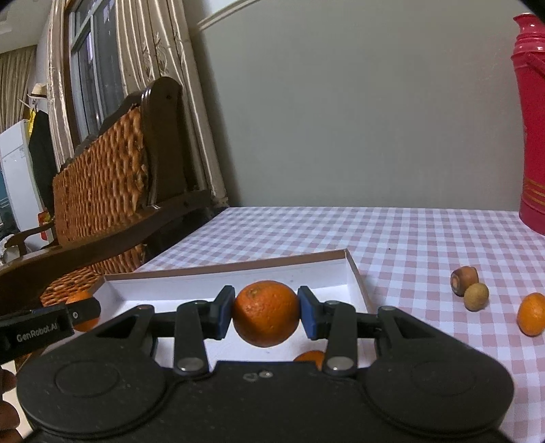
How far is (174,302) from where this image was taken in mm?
295

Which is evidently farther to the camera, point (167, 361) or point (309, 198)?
point (309, 198)

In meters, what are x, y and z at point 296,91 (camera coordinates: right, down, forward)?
(0.065, -0.299, 0.490)

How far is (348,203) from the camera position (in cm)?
53.4

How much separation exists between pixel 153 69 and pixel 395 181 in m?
0.699

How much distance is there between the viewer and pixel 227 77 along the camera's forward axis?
56.1 centimetres

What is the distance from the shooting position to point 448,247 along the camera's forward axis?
0.279 m

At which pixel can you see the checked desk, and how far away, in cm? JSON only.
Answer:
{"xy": [409, 239], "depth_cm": 32.6}

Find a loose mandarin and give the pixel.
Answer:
(531, 314)

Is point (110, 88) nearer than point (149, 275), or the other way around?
point (149, 275)

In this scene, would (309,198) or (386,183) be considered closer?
(386,183)

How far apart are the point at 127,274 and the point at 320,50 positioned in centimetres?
53.6

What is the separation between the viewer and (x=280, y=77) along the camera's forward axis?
19.43 inches

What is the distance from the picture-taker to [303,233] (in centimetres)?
42.1

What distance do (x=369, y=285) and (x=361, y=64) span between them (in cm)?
41.4

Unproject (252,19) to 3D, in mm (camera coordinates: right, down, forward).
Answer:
(-33, -506, 454)

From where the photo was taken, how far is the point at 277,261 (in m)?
0.267

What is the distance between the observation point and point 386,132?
42.8cm

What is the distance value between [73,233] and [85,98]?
113.1 cm
